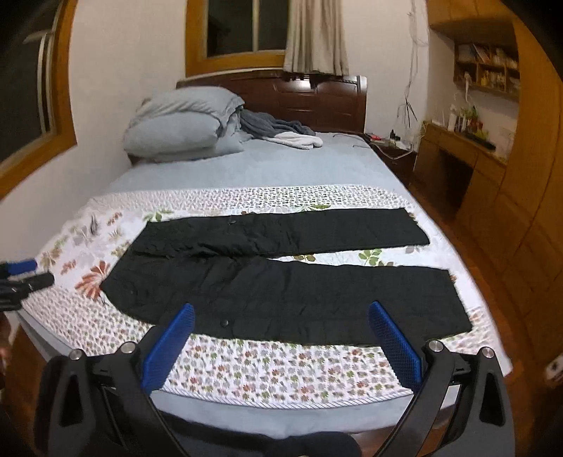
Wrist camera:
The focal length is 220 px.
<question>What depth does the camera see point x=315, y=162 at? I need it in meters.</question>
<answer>1.116 m</answer>
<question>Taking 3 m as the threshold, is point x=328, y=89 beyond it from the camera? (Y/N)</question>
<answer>N</answer>
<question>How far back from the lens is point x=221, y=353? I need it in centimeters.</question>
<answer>35.8 cm</answer>
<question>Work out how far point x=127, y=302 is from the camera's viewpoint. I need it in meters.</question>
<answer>0.412 m</answer>
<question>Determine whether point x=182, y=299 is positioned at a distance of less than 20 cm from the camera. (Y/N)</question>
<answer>N</answer>
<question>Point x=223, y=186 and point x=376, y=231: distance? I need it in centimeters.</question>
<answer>66.9 cm</answer>
